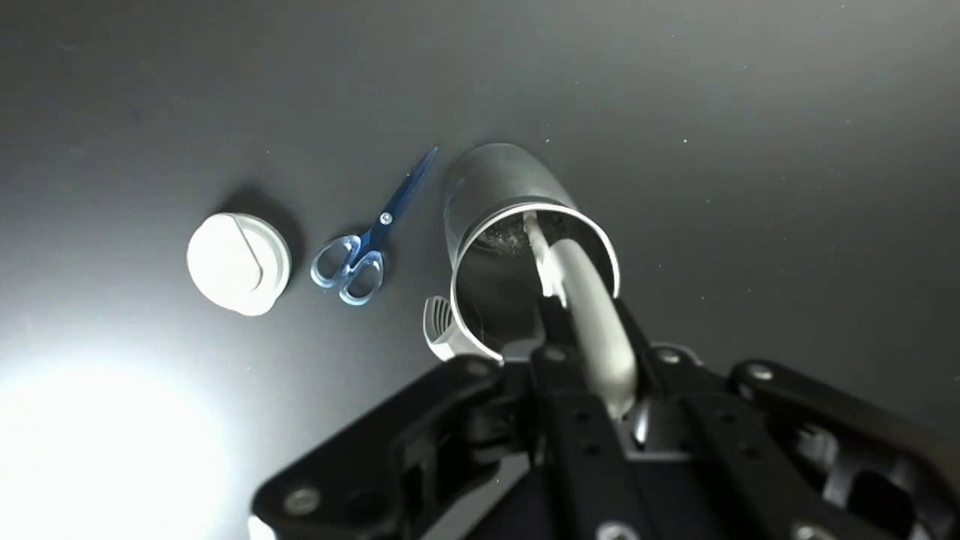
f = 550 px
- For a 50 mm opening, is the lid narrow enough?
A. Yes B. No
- B
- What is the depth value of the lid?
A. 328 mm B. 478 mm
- B
